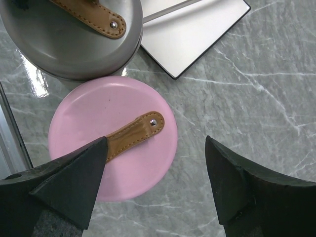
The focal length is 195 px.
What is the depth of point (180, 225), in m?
0.352
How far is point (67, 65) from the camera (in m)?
0.146
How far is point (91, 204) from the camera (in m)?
0.118
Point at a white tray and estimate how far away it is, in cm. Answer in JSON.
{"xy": [192, 29], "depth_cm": 34.1}
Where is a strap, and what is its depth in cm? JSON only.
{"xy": [134, 135], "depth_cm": 15.2}
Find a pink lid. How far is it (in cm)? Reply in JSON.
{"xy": [98, 114], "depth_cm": 15.2}
